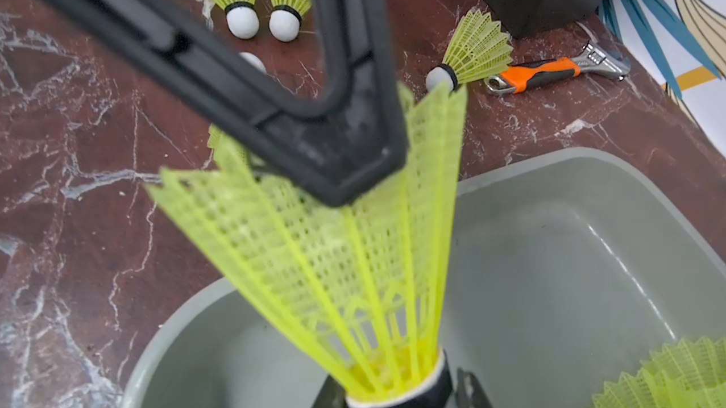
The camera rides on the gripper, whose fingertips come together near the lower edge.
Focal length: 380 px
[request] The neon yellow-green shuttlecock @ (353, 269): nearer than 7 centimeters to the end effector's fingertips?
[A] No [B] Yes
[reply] B
